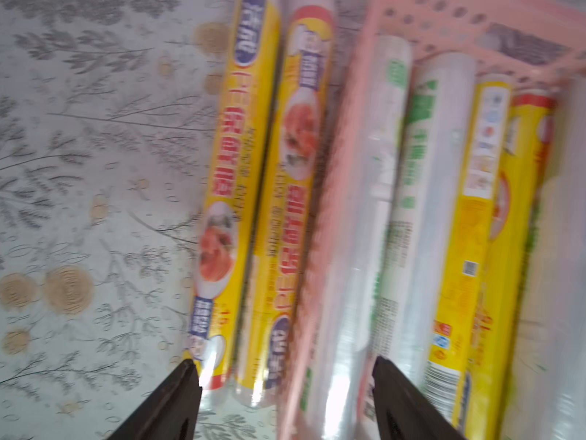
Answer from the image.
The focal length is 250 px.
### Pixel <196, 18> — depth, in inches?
8.7 inches.

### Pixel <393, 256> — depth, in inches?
7.8 inches.

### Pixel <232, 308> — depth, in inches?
7.3 inches.

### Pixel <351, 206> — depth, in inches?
7.3 inches.

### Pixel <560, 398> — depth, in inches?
6.7 inches.

